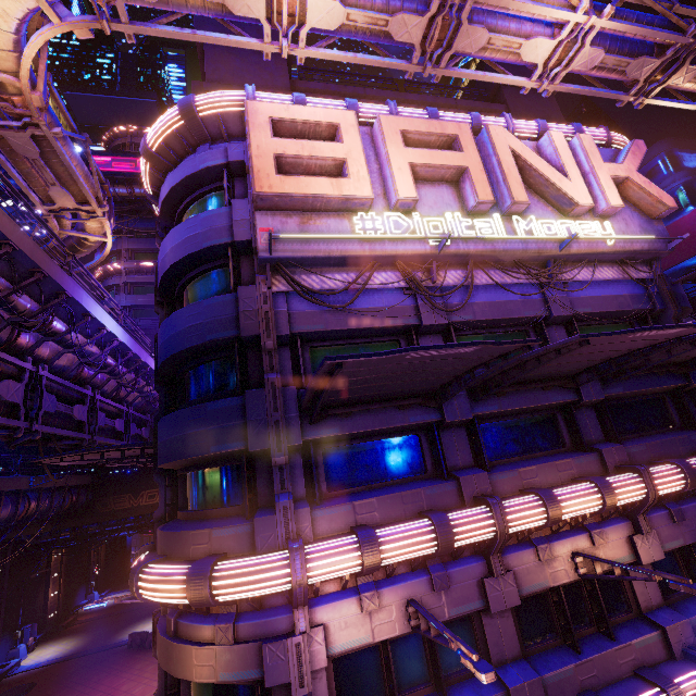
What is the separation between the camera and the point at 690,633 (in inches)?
375

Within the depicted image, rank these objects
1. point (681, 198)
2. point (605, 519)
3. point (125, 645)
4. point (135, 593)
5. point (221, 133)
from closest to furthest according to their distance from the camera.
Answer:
point (135, 593)
point (605, 519)
point (221, 133)
point (125, 645)
point (681, 198)

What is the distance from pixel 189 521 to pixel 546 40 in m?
19.1

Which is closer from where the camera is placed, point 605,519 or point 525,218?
point 605,519

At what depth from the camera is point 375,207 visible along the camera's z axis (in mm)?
10711

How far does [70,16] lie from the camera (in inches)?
380

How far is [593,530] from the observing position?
32.5 feet

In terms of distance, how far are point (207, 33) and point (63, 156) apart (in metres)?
7.54

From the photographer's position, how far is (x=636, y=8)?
181 ft

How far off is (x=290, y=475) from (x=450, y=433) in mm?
4839

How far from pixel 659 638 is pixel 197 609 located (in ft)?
40.0

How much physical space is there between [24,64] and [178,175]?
4.89m

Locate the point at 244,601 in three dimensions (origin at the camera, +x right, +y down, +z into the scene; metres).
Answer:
(-2.38, 5.83, 7.98)

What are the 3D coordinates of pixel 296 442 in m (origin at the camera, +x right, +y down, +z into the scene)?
(-1.32, 2.40, 8.87)

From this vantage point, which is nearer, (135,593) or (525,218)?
(135,593)

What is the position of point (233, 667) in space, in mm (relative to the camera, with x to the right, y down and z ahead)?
(-2437, 6779, 7391)

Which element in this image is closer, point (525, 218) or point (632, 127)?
point (525, 218)

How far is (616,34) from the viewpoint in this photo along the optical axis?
41.8 feet

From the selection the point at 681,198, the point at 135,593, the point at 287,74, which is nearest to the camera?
the point at 135,593

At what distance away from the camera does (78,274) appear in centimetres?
4416

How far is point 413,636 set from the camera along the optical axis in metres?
8.79

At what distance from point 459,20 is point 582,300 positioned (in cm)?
1053

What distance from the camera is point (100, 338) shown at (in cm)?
1722
